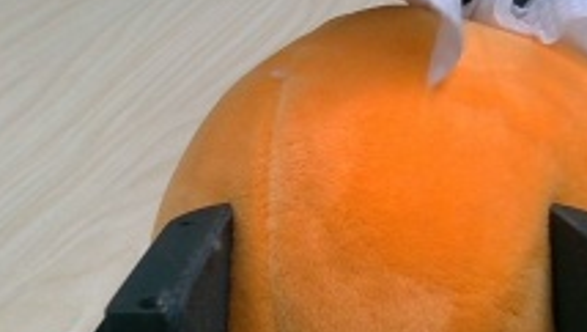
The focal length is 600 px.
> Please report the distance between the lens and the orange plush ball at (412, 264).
10.1 cm
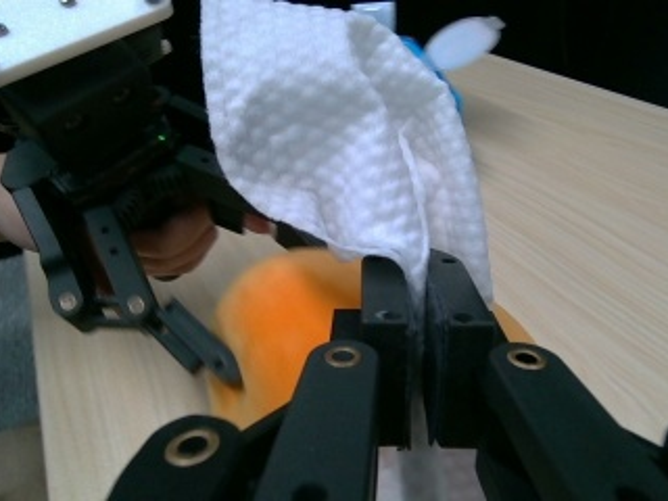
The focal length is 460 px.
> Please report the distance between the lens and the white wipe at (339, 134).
9.8 cm
